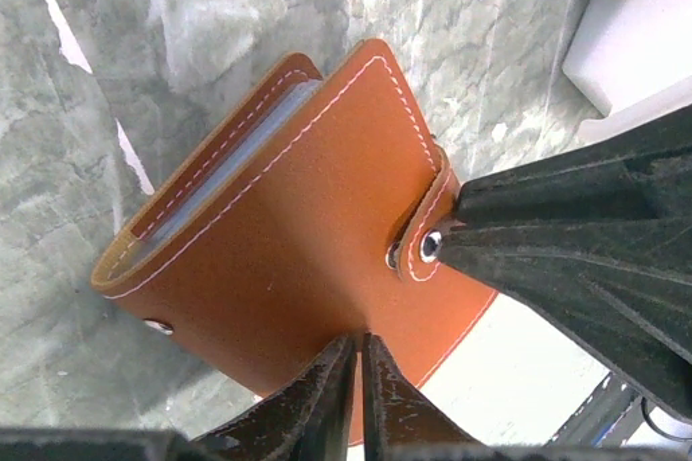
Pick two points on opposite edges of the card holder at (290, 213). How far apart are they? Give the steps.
True span ≈ 7.9 cm
Edge pixels: (217, 367), (430, 134)
Span in the image = √((430 - 217)² + (367 - 134)²) = 316 px
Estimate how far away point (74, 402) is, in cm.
12.1
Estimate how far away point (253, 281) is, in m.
0.119
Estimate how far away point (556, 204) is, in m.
0.130
